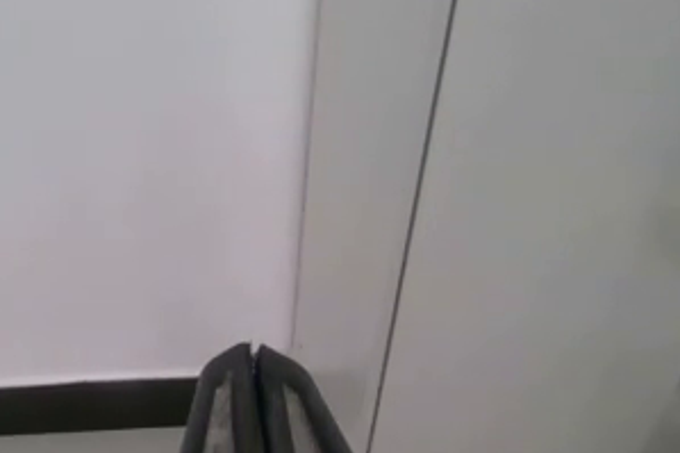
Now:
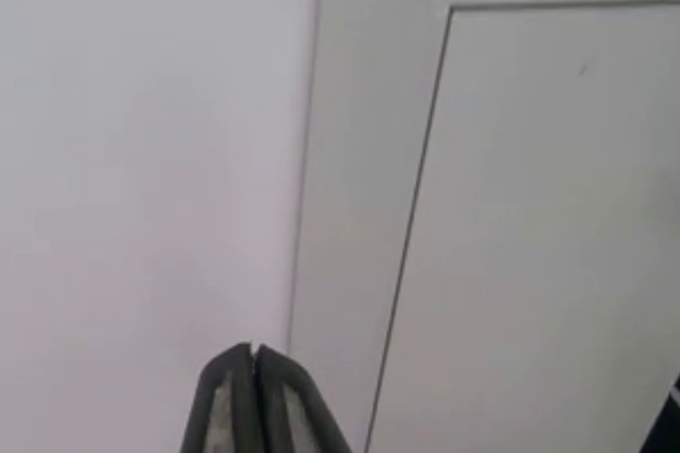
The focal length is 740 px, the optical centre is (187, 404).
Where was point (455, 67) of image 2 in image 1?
out of view
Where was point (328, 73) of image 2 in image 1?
out of view
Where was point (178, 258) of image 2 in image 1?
[171, 40]
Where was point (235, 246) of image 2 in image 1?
[238, 26]
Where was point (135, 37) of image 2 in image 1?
out of view
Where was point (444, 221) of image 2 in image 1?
out of view
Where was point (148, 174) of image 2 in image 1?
out of view
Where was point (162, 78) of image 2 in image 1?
out of view
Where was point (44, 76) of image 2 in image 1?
out of view
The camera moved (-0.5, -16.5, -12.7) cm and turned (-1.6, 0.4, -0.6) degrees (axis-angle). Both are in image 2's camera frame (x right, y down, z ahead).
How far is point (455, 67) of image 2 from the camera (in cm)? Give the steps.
Match in image 1: out of view, so can't triangulate
Depth: about 36.4 cm
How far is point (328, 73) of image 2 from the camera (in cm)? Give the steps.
Match in image 1: out of view, so can't triangulate
Depth: about 55.0 cm
